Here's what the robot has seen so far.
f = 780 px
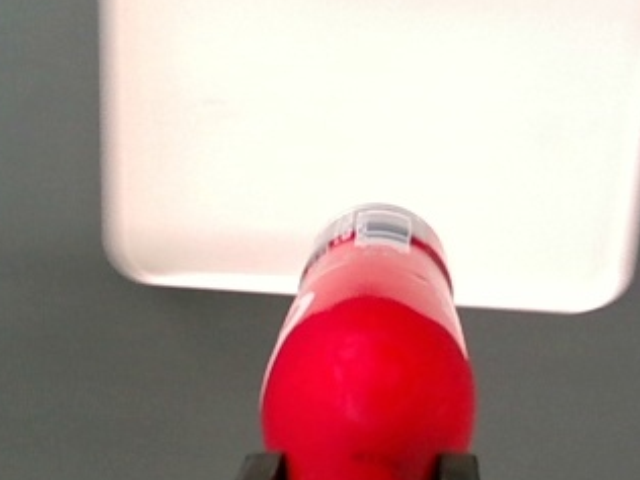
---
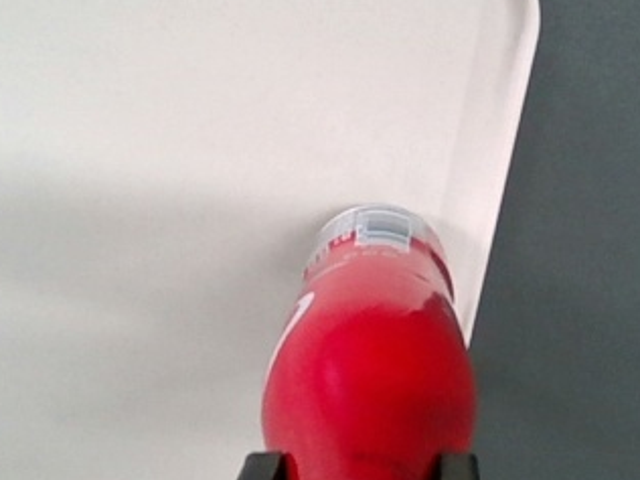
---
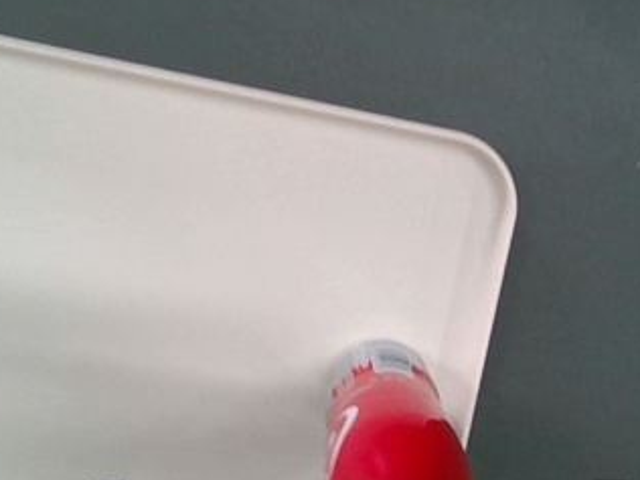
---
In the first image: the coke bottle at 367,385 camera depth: 16.2 centimetres
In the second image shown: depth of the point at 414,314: 18.3 centimetres
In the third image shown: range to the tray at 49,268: 35.6 centimetres
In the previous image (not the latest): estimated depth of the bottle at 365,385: 16.1 centimetres
